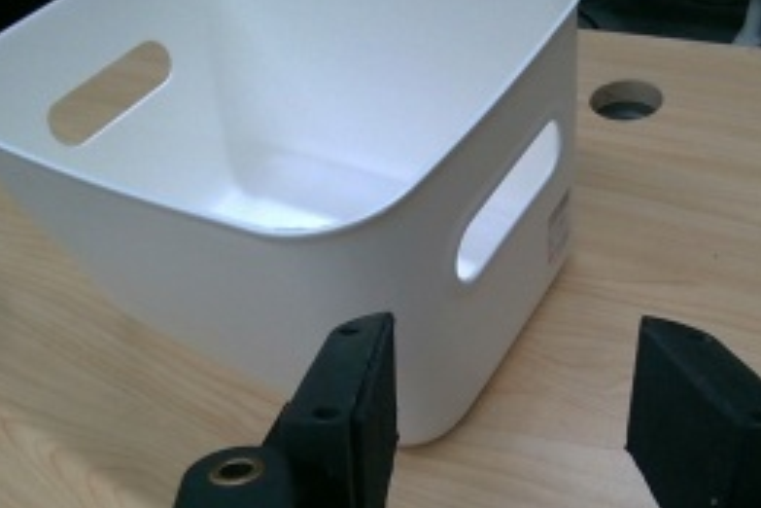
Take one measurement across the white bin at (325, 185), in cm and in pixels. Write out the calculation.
Actual size ≈ 24.3 cm
Edge pixels: (36, 218), (567, 218)
Size in the image = 567 − 36 = 531 px
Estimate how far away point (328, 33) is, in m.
0.36
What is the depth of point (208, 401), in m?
0.34
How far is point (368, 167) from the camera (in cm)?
41.8
